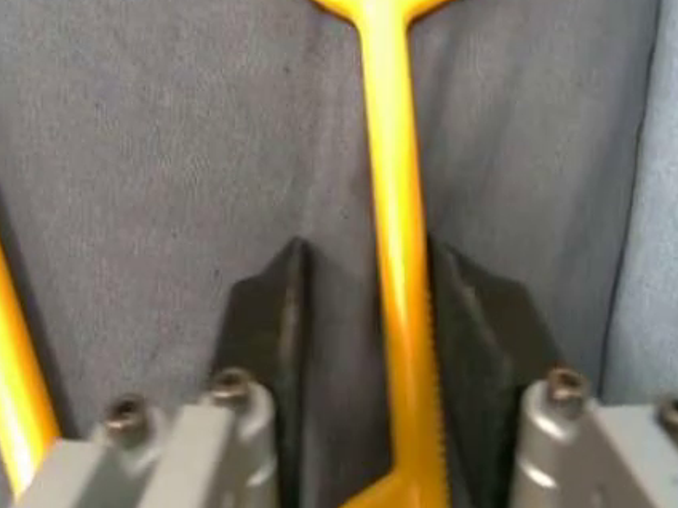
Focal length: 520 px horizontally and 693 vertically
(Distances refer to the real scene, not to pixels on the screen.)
Point (327, 47) and point (547, 502) sit about 3.8 inches from each other.
Seen from the camera, point (618, 497) lies at a depth of 2.8 inches.
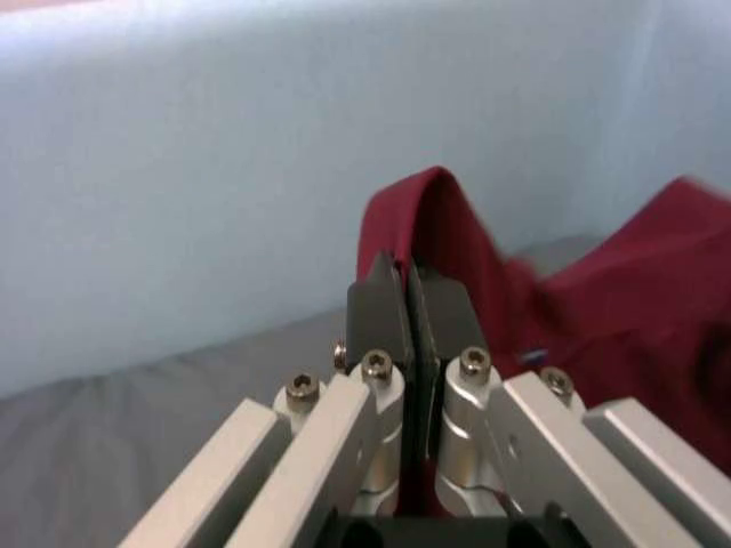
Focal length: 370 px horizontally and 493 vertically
Point (78, 49) and point (671, 63) sit about 31.9 inches from each other.
Seen from the camera, point (505, 131) lies at a depth of 23.4 inches.
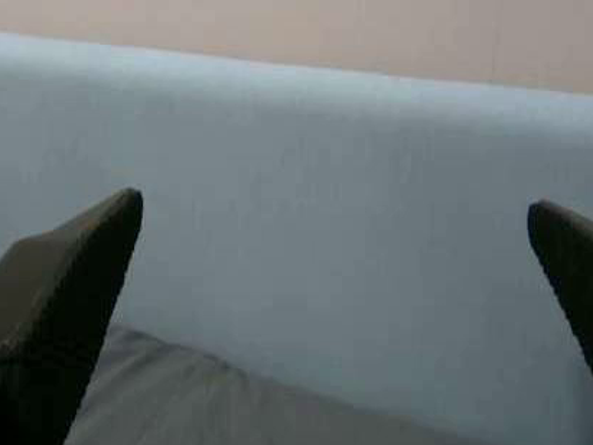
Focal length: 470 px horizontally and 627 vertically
Point (587, 282) and point (121, 179) sit about 29.2 inches from each other.
Seen from the camera, point (65, 382) lies at a depth of 3.4 inches.
